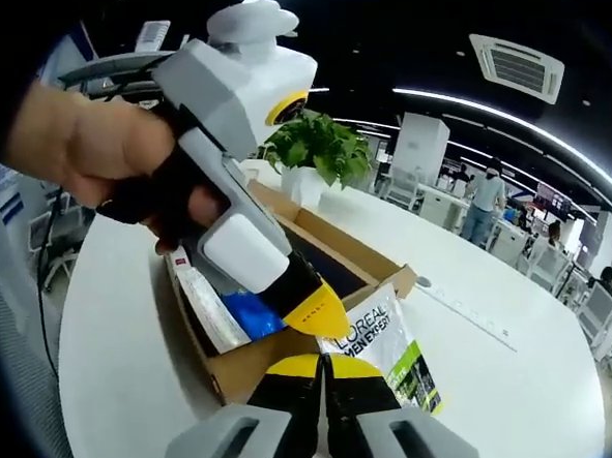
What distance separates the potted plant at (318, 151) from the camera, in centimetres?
~59.5 centimetres
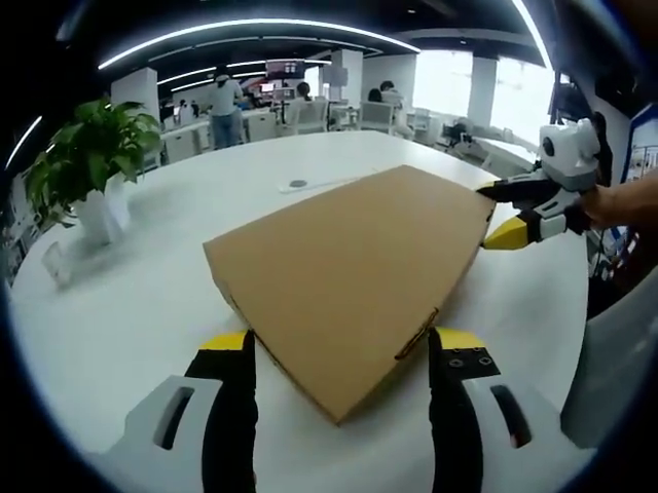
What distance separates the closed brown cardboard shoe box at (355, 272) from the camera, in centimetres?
~13.1 centimetres
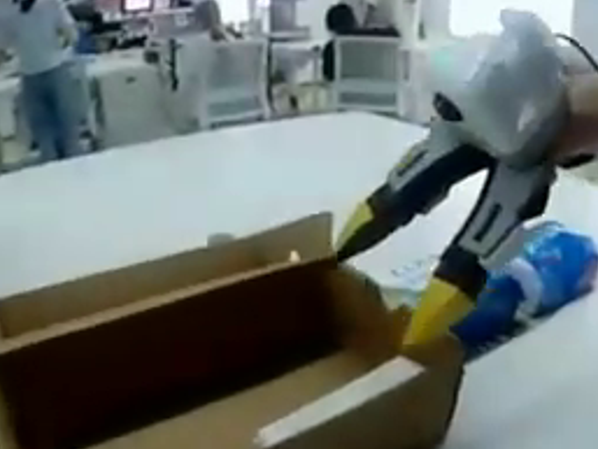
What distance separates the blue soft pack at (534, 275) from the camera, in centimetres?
~45.1 centimetres
